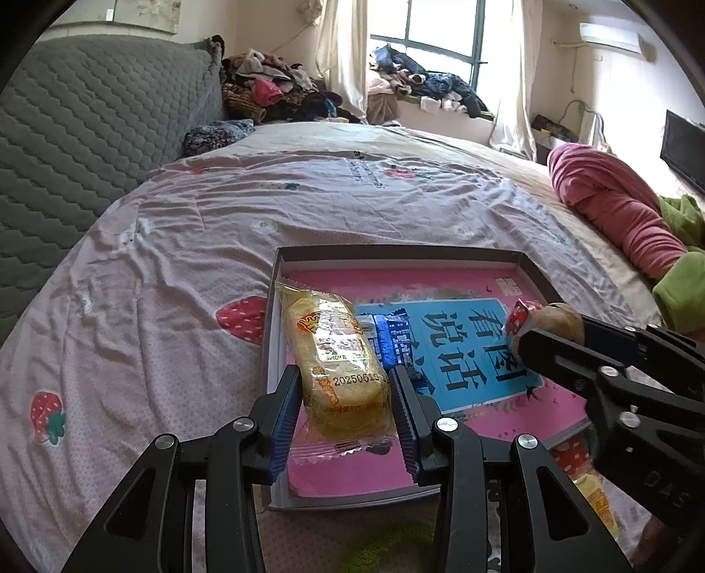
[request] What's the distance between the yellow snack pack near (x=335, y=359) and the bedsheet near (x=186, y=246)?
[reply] 29.0 centimeters.
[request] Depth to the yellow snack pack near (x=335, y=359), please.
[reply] 11.7 centimeters.
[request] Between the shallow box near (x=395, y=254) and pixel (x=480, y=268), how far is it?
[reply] 11.3 centimeters.
